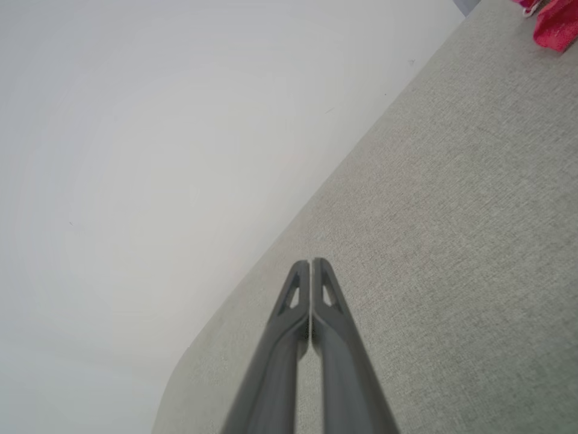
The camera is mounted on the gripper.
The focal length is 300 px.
Question: How far away from the viewer does the garment at pixel <560, 21> sit? Reply in plain English.
Answer: The scene depth at the garment at pixel <560, 21> is 17.1 centimetres.

Question: Which object has the greater depth, the point at <173, 59> or the point at <517, 99>? Reply in plain English.
Answer: Comparing how far the point at <173, 59> and the point at <517, 99> are from the camera, the farther is the point at <173, 59>.

Question: I want to know how far the point at <94, 201> is from the camera. Reply in plain English.
Answer: The estimated depth of the point at <94, 201> from the camera is 57.6 centimetres.

Question: So how far away from us is the point at <155, 151> in this picture? Reply in plain English.
Answer: From the viewpoint of this photo, the point at <155, 151> is 53.7 centimetres away.

Question: is the camera less than 200 centimetres away from the point at <76, 417>
(yes/no)
Answer: yes

Question: 25 centimetres — is the point at <539, 346> closer than that to the camera? (yes/no)
Answer: yes

